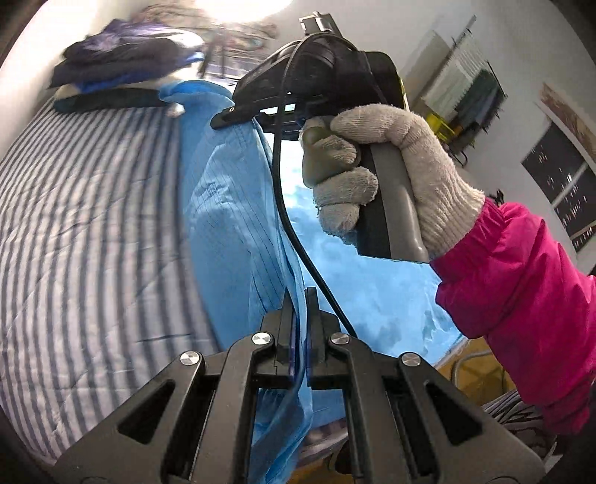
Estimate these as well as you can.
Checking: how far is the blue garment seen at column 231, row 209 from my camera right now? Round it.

Roughly 15 centimetres

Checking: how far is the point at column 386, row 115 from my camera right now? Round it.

Roughly 10 centimetres

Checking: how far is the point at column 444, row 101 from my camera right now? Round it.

Roughly 164 centimetres

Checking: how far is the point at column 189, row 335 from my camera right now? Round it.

Roughly 17 centimetres

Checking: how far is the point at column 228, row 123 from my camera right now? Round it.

Roughly 16 centimetres

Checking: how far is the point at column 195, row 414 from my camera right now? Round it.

Roughly 5 centimetres

